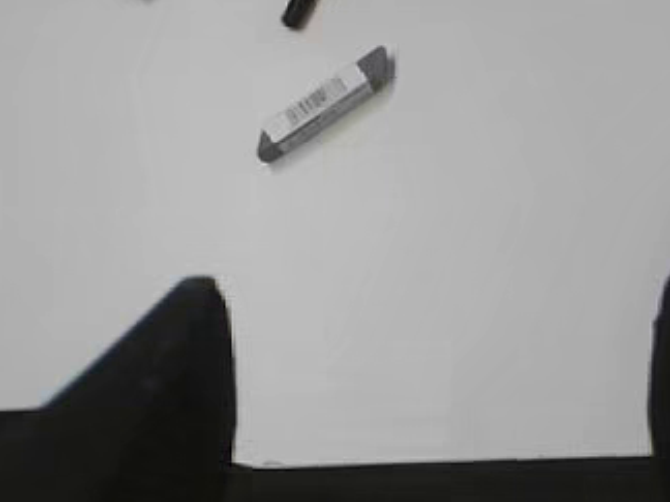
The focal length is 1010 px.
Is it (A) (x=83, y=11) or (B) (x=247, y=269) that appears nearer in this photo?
(B) (x=247, y=269)

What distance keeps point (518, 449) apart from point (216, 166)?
161 millimetres

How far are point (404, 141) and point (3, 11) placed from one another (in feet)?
0.608

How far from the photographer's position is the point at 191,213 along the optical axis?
1.357 feet

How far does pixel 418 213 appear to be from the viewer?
0.393 meters

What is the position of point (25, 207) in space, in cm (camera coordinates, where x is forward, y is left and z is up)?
(43.0, 12.3, 1.9)

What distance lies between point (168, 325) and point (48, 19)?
368mm

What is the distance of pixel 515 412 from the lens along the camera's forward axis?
0.374 meters

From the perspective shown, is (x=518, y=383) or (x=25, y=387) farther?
(x=25, y=387)

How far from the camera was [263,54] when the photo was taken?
0.418 m

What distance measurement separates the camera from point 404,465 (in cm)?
38.4

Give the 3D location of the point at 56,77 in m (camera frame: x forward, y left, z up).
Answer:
(0.437, 0.115, 0.073)

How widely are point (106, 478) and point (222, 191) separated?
330 millimetres

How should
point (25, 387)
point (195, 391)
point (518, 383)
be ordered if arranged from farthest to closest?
point (25, 387), point (518, 383), point (195, 391)

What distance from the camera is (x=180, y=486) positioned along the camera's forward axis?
0.349 ft

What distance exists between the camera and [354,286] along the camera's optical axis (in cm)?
39.4

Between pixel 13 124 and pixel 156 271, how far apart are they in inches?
3.56

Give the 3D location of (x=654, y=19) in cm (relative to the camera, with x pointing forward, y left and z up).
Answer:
(38.4, -12.6, 9.1)

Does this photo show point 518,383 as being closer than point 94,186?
Yes

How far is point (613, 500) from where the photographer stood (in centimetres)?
87.3

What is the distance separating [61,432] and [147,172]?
339mm

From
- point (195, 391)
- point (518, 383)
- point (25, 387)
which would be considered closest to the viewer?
point (195, 391)

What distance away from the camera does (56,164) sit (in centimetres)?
43.0
